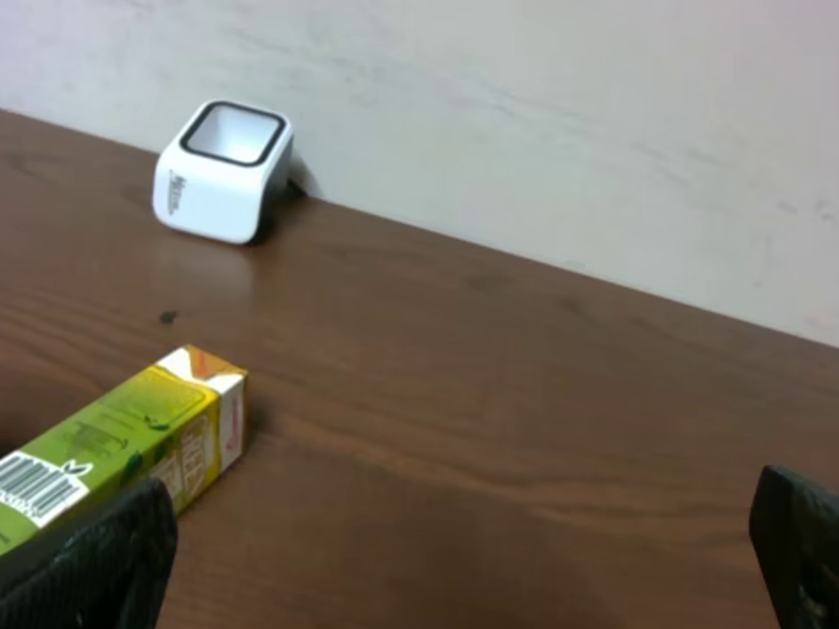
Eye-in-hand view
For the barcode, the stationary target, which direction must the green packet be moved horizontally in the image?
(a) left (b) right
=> a
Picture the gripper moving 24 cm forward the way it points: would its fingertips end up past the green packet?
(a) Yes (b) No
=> a
